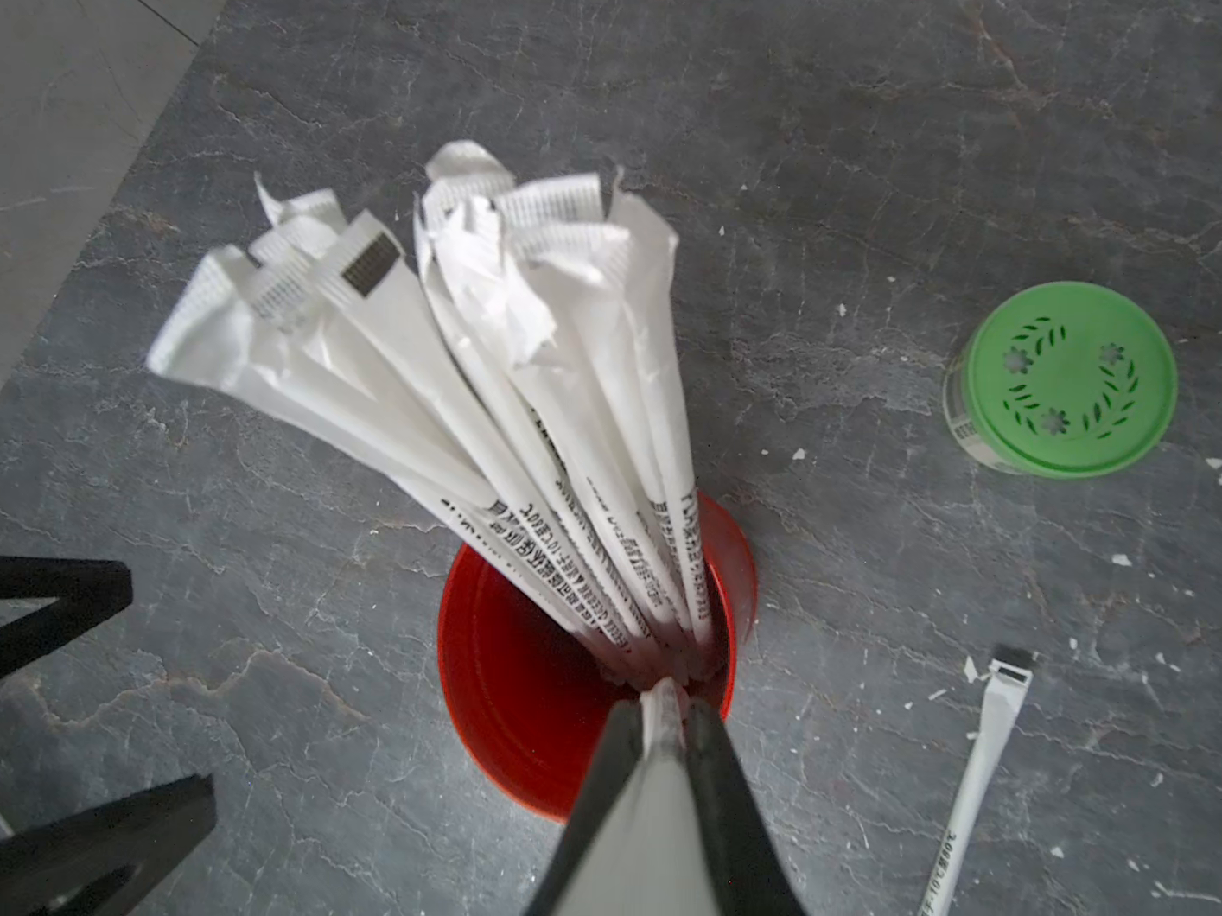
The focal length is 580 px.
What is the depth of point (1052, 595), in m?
0.24
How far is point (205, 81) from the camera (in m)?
0.39
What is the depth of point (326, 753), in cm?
30.5
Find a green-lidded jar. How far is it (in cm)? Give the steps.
Location: (1062, 371)
Opposite edges: (1059, 282), (1059, 478)
Size in the image = 478 - 282 = 196 px
Real size: about 6.7 cm
Depth = focal length * real size / size in the image = 580 * 6.7 / 196 = 19.8 cm
